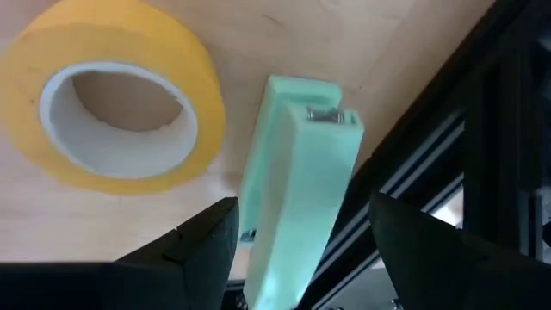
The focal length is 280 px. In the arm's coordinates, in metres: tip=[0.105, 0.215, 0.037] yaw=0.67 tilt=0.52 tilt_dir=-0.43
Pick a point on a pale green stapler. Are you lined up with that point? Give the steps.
Pale green stapler: at (297, 184)
Going straight down, the gripper lands at: (303, 203)
Error right in the image ≈ -0.002 m
Error up in the image ≈ 0.010 m
Image right, in the arm's axes = (cos(yaw), sin(yaw)) = (cos(0.67), sin(0.67)) = (0.784, 0.621)
Image up, in the arm's axes = (-sin(yaw), cos(yaw)) = (-0.621, 0.784)
Move = error right × image right + error up × image up = -0.002 × (0.784, 0.621) + 0.010 × (-0.621, 0.784) = (-0.008, 0.007) m
New position = tip + move = (0.105, 0.215) + (-0.008, 0.007) = (0.097, 0.222) m
Distance to move = √((-0.008)² + 0.007²) = 0.011 m
Lined up (within 0.02 m)? 0.011 < 0.02, so yes
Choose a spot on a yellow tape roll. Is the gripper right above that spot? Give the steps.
Yellow tape roll: at (113, 96)
Going straight down, the gripper lands at: (303, 203)
Error right in the image ≈ -0.062 m
Error up in the image ≈ 0.033 m
Image right, in the arm's axes = (cos(yaw), sin(yaw)) = (cos(0.67), sin(0.67)) = (0.784, 0.621)
Image up, in the arm's axes = (-sin(yaw), cos(yaw)) = (-0.621, 0.784)
Move = error right × image right + error up × image up = -0.062 × (0.784, 0.621) + 0.033 × (-0.621, 0.784) = (-0.069, -0.013) m
New position = tip + move = (0.105, 0.215) + (-0.069, -0.013) = (0.036, 0.202) m
Distance to move = √((-0.069)² + (-0.013)²) = 0.070 m
Lined up (within 0.02 m)? 0.070 ≥ 0.02, so no
